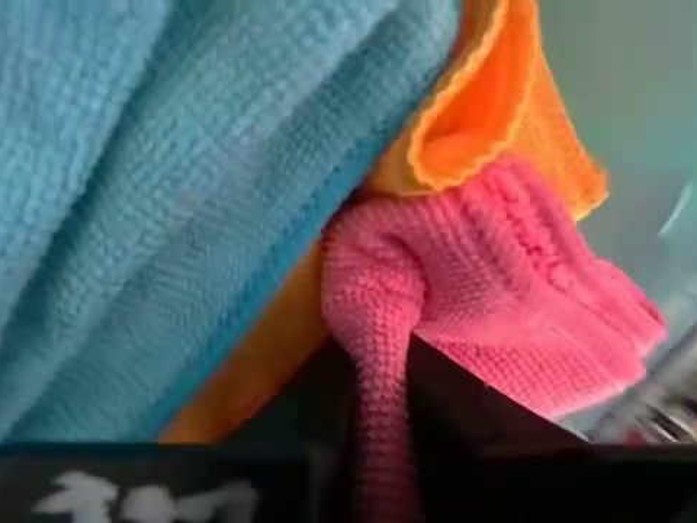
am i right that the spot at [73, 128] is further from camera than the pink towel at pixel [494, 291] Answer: nope
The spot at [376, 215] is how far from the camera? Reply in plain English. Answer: From where the picture was taken, the spot at [376, 215] is about 0.09m away.
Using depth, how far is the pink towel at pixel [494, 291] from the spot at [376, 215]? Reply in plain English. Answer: The distance separating the pink towel at pixel [494, 291] and the spot at [376, 215] is roughly 0.03m.
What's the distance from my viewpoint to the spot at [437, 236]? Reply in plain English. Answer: Relative to the camera, the spot at [437, 236] sits at a depth of 0.09m.
